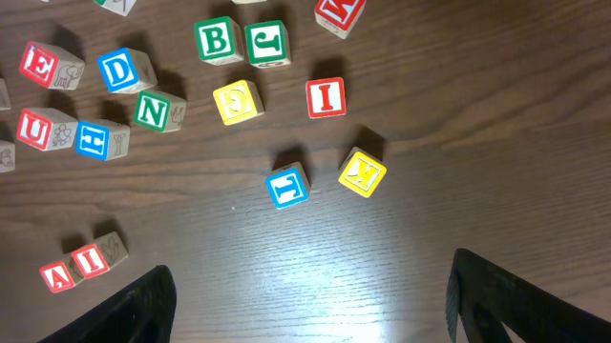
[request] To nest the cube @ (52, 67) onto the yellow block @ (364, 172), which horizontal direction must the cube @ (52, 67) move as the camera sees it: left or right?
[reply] Right.
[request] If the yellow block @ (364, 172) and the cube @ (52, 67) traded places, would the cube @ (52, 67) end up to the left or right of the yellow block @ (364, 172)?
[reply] Right.
